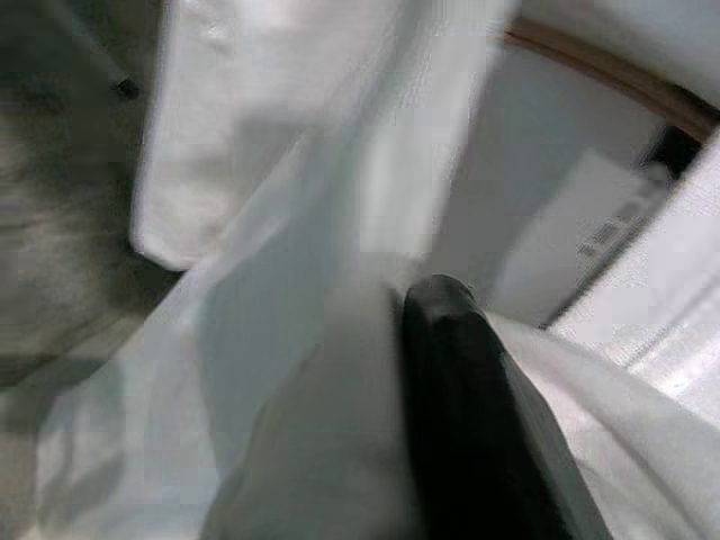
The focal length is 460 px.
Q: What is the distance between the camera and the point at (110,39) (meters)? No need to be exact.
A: 0.99
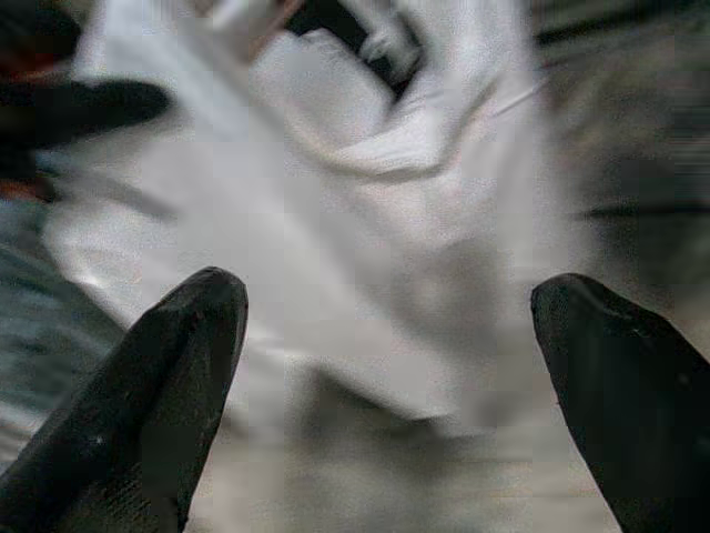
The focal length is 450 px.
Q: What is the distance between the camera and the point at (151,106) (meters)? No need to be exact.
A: 0.24
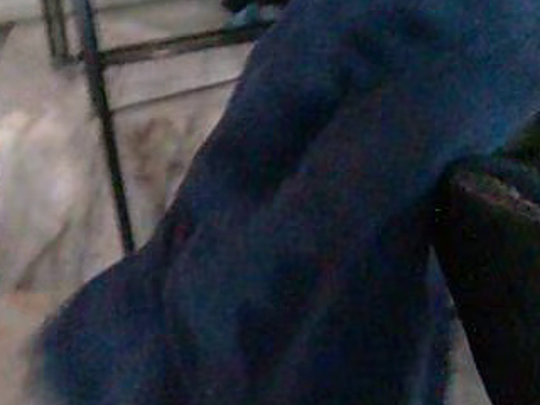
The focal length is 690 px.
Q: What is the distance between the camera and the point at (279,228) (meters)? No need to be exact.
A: 0.10
